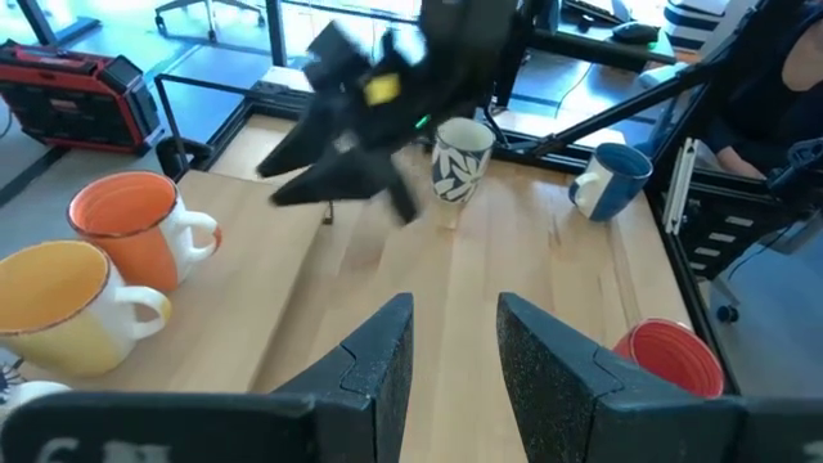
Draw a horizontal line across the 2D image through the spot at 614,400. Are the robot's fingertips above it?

Yes.

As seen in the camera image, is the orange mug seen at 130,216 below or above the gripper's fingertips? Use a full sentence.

In the camera image, the orange mug seen at 130,216 is above the gripper's fingertips.

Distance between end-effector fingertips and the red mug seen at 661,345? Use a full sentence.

The straight-line distance between the gripper tips and the red mug seen at 661,345 is 40.5 cm.

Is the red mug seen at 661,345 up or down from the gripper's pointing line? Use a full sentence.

In the tool frame, the vertical direction toward the red mug seen at 661,345 is down.

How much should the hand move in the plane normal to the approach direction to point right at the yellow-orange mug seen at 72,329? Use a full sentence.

The sideways and vertical offset from the gripper's axis to the yellow-orange mug seen at 72,329 is 26.3 cm left and 11.3 cm down.

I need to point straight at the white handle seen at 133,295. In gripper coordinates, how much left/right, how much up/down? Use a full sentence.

To center the white handle seen at 133,295 on the tool axis, the gripper moves 23.9 cm left and 10.4 cm down.

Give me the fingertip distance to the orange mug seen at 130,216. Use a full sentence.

The orange mug seen at 130,216 lies roughly 40.2 cm from the fingertips.

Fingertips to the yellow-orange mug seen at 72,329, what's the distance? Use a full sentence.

The yellow-orange mug seen at 72,329 lies roughly 33.0 cm from the fingertips.

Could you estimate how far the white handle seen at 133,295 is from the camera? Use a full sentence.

The white handle seen at 133,295 is at a depth of 33.3 cm.

